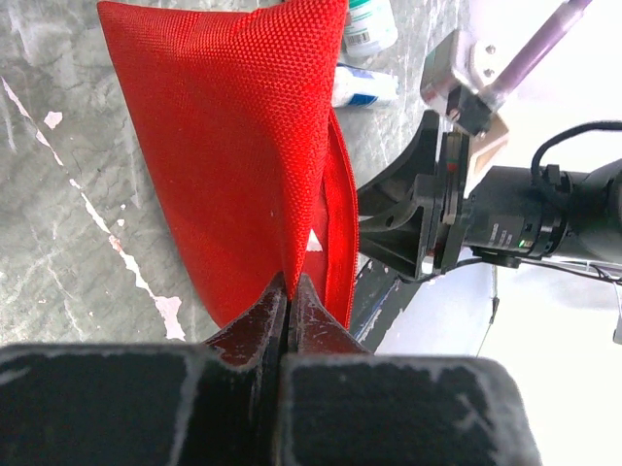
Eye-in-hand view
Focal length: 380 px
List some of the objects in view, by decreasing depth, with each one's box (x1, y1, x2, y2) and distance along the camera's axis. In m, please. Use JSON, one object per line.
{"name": "white plastic bottle", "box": [331, 63, 398, 108], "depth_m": 0.311}
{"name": "white plastic bottle", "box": [344, 0, 398, 57], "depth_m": 0.307}

